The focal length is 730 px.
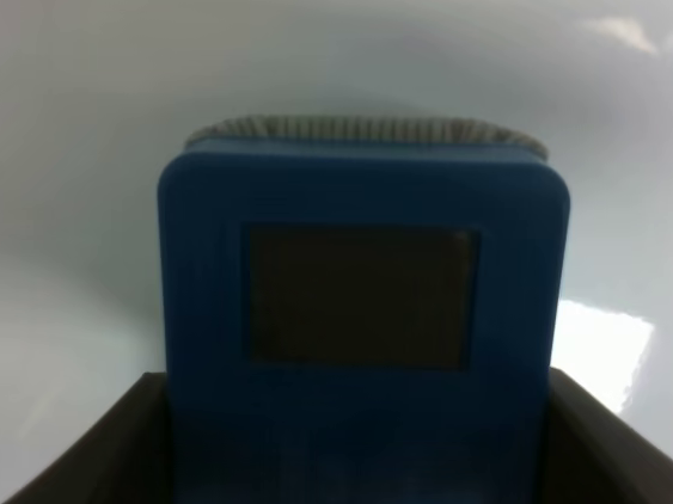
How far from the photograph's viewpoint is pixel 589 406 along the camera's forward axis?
112 mm

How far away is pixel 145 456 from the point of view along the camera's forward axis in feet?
0.347

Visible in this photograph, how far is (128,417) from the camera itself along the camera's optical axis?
0.104 metres

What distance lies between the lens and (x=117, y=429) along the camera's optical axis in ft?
0.329

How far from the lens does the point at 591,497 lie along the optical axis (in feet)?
0.329

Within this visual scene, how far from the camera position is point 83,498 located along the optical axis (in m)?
0.087

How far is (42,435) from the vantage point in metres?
0.165

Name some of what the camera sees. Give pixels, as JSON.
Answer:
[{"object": "blue board eraser", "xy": [362, 330]}]

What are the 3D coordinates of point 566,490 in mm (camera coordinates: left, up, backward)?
(-34, -35, -107)

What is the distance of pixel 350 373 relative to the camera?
123 mm

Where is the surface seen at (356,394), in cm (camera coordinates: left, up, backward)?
(-0.3, -2.4, -12.3)
